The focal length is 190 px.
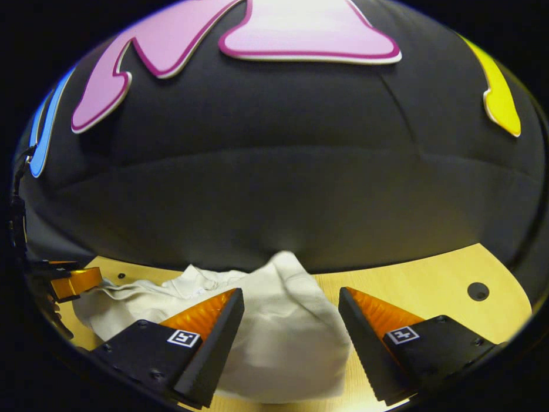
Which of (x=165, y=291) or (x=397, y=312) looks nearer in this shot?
(x=397, y=312)

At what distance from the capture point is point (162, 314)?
0.219 metres

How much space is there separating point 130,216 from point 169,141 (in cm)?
16.3

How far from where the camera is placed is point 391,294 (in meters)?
0.220

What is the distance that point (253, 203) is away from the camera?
201 mm

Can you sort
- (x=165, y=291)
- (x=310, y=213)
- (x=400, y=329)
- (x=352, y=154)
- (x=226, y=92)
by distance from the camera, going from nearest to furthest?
(x=400, y=329) → (x=226, y=92) → (x=352, y=154) → (x=310, y=213) → (x=165, y=291)

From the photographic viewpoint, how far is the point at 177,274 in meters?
0.327

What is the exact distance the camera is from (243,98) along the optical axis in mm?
129

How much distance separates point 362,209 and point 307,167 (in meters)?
0.089

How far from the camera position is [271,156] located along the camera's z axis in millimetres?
164

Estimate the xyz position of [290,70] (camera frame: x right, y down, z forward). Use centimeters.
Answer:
(1.0, -12.3, 11.2)

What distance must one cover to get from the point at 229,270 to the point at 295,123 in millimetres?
287

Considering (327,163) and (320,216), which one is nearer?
(327,163)

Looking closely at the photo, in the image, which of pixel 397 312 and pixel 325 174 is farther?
pixel 325 174

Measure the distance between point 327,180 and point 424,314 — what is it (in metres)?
0.266

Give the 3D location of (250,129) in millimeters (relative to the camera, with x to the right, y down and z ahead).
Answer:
(-21, -74, 147)

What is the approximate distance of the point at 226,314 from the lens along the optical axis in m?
0.099

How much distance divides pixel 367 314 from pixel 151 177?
243mm

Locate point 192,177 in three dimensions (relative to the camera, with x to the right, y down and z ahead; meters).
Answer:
(-0.085, -0.033, 0.180)

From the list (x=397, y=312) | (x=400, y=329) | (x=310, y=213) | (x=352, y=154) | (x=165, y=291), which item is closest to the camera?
(x=400, y=329)

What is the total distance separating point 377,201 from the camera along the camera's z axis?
19.1cm

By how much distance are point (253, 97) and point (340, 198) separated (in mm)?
142

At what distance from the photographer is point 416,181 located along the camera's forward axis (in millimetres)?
170
